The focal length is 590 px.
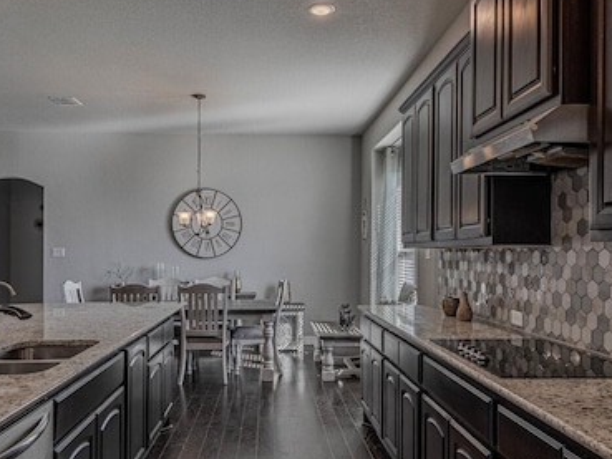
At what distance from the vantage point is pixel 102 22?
396cm

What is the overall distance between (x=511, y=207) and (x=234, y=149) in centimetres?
555

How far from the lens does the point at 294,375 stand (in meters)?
6.02

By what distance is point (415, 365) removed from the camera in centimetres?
279

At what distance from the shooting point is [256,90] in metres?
5.64

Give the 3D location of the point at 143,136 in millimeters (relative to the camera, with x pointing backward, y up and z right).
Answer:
(-7815, 1230, -2165)

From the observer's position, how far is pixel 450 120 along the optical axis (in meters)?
3.28

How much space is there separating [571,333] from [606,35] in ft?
4.36

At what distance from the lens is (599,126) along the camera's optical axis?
1.79 metres

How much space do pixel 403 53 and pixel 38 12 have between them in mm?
2622

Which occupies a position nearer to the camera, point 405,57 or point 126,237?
point 405,57

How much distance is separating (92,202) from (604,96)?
705 cm

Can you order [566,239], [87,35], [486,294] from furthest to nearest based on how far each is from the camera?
1. [87,35]
2. [486,294]
3. [566,239]

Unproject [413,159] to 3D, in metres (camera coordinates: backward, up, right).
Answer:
(-4.13, 0.48, 0.75)

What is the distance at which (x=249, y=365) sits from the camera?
6302mm

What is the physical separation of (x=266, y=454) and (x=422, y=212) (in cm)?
185

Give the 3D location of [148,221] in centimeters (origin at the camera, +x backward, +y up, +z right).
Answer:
(-778, 11, -210)

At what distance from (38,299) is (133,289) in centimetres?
369

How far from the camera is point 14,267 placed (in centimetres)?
941

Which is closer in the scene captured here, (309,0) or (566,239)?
(566,239)

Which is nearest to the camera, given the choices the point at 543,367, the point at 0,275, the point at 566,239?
the point at 543,367

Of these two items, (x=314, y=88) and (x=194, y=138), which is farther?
(x=194, y=138)

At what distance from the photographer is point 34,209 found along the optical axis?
9.37 m
